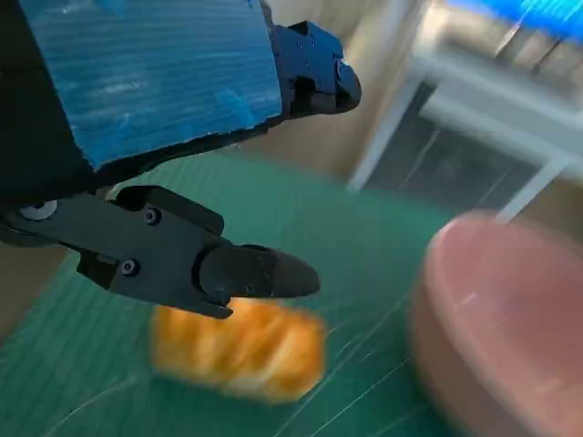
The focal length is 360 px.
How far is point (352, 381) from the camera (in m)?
0.256
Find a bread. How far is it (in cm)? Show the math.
Pixel: (264, 352)
Opposite edges: (152, 328), (323, 362)
Span in the image = sqrt((323 - 152)^2 + (362 - 328)^2) = 174 px
Actual span: about 10.8 cm
Depth = focal length * actual span / span in the image = 360 * 10.8 / 174 = 22.3 cm
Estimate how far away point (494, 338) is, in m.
0.316
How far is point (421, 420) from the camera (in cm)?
25.1
